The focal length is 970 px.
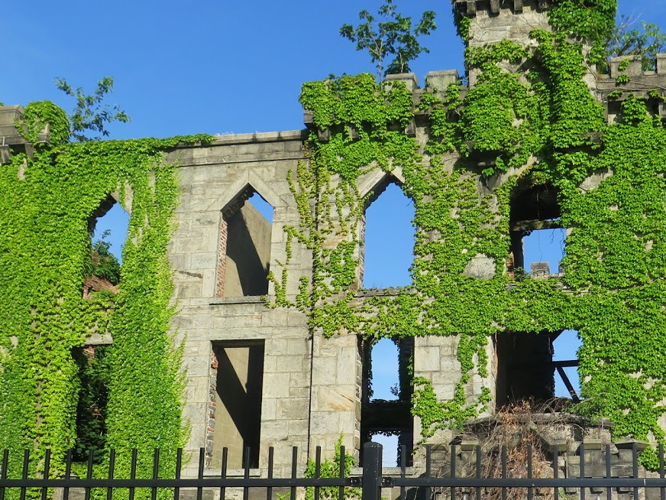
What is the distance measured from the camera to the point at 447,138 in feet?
70.1

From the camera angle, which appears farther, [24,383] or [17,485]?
[24,383]

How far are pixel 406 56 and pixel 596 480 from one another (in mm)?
26742

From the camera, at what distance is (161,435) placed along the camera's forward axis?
20.9 metres

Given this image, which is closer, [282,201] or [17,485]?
[17,485]

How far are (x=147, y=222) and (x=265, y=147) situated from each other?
3188 mm

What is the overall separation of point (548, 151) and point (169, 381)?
955 cm

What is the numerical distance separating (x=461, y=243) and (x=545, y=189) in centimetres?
308

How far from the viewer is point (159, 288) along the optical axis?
22093mm

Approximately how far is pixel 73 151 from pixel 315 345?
7.76 m

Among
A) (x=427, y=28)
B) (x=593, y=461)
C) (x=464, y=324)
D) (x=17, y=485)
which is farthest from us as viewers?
(x=427, y=28)

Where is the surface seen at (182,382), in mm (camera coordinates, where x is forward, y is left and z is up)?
(21283, 3251, -2882)

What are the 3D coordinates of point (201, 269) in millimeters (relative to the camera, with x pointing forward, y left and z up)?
(22165, 2924, -455)

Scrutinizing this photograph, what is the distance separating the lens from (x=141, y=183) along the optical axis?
2312cm

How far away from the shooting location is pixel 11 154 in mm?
24105

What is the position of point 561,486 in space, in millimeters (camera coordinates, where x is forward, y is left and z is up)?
(4949, -1201, -1241)

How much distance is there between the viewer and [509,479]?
492 centimetres

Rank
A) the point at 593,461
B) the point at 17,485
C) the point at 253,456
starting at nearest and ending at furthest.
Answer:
the point at 17,485 → the point at 593,461 → the point at 253,456

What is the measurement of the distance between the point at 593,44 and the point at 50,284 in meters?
13.3

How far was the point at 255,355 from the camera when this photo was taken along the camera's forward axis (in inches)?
1054

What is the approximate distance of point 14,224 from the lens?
925 inches

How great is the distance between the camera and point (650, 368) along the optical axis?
1864 centimetres
